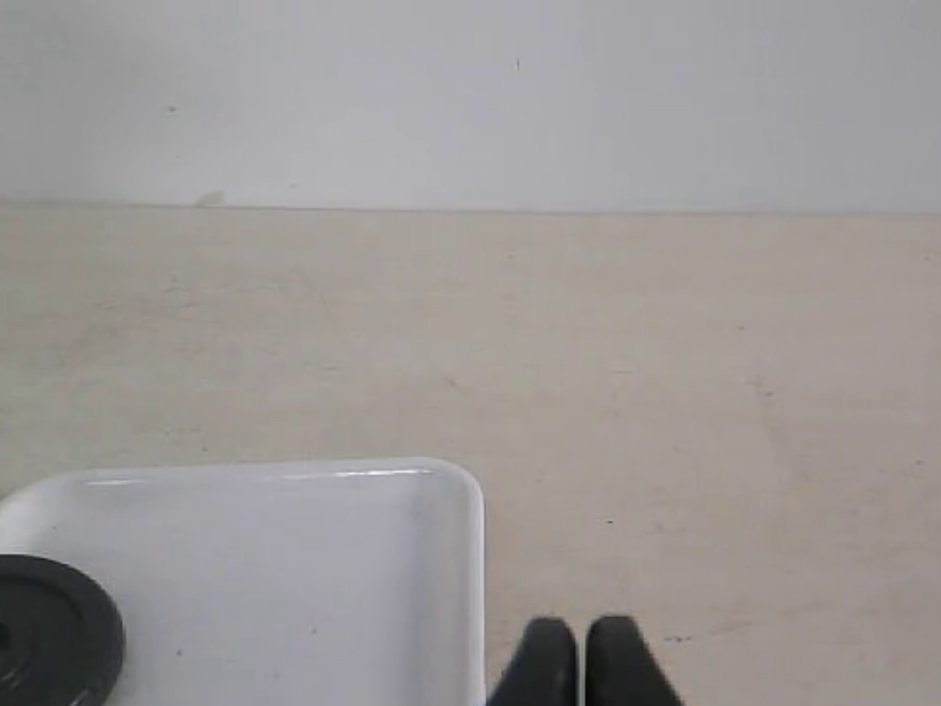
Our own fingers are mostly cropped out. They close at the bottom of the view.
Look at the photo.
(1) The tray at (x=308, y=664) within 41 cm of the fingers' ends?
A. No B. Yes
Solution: B
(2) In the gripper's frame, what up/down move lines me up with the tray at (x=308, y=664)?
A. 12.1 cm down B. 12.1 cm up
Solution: A
